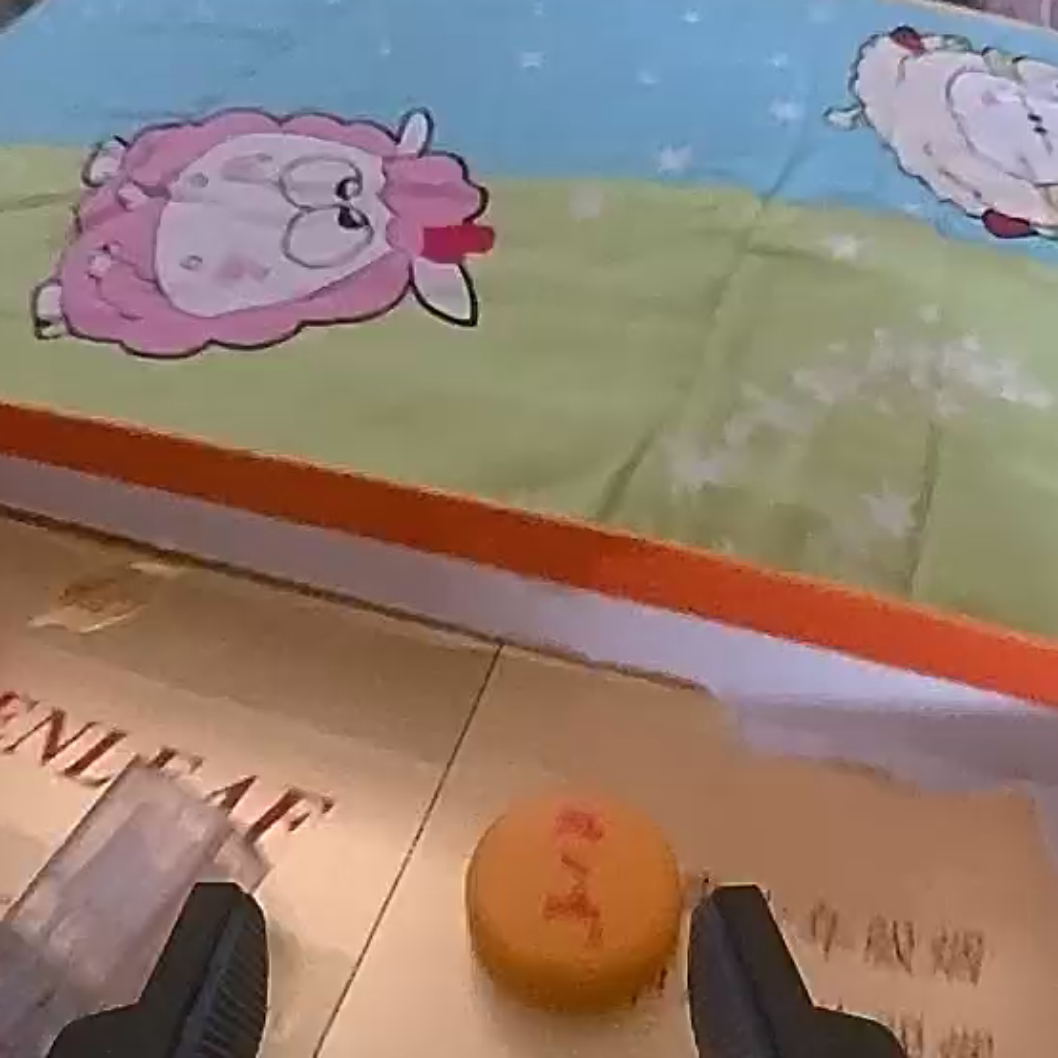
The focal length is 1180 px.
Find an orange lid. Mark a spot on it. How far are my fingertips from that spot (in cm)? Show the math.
Where the fingertips would meet: pixel (496, 933), depth ≈ 12.9 cm
Orange lid: pixel (577, 873), depth ≈ 15.6 cm
Forward = object depth - fingertip depth = 15.6 - 12.9 = 2.7 cm
Right of the fingertips ≈ 1.1 cm
Down from the fingertips ≈ -0.1 cm
Straight-line distance = √(forward² + right² + down²) = √(2.7² + 1.1² + (-0.1)²) = 2.9 cm
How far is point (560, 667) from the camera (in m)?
0.188
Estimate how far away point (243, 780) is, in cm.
18.1
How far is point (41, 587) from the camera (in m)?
0.208
